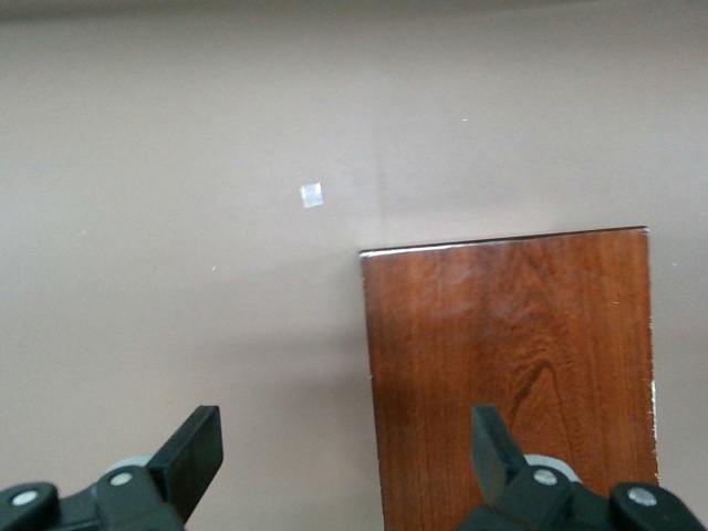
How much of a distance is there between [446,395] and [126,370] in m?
0.454

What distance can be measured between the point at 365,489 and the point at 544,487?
57.0cm

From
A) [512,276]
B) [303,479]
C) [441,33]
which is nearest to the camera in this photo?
[512,276]

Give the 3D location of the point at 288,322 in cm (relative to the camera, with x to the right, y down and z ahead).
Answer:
(-9.5, 7.2, 59.0)

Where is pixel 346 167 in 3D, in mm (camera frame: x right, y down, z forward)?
(-14, -138, 575)

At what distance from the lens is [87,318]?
1.931ft

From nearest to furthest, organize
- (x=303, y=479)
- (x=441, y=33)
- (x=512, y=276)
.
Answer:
(x=512, y=276), (x=441, y=33), (x=303, y=479)

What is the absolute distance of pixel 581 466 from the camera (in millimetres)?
389

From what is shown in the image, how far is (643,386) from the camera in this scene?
38.4 centimetres

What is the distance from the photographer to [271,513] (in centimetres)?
60.8

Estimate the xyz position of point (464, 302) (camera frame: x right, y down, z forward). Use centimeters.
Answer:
(9.4, 2.8, 37.8)

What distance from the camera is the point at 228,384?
59.5 cm

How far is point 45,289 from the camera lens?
0.586m

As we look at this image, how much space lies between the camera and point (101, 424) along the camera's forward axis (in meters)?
0.599

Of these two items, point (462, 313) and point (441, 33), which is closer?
point (462, 313)

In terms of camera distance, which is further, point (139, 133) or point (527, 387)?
point (139, 133)

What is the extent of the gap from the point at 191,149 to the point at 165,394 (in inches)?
13.36

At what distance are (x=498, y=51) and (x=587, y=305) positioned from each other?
0.373 metres

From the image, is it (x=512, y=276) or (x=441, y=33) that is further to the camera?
(x=441, y=33)

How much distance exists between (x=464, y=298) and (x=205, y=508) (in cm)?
50.0

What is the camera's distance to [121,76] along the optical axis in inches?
22.28

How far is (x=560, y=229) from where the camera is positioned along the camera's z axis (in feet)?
1.911

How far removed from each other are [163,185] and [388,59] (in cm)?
34.6
